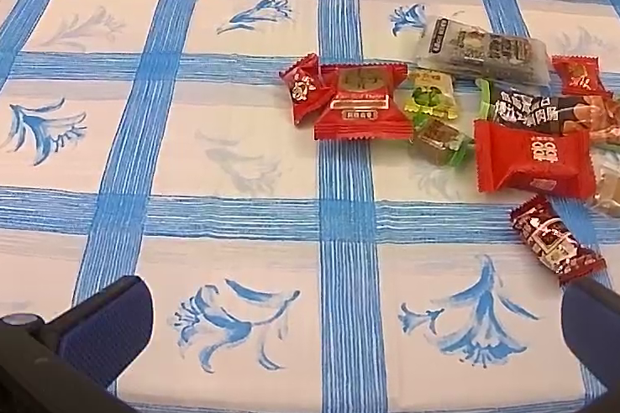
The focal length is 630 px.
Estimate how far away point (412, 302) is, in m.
0.28
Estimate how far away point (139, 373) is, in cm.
24.6
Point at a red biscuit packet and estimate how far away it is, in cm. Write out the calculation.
Location: (512, 157)
Opposite edges: (532, 189), (537, 131)
Apparent span = √((537 − 532)² + (189 − 131)²) = 58 px
True span ≈ 3.1 cm
Depth = focal length × true span / apparent span = 630 × 3.1 / 58 = 33.7 cm
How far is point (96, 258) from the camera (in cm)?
28.1
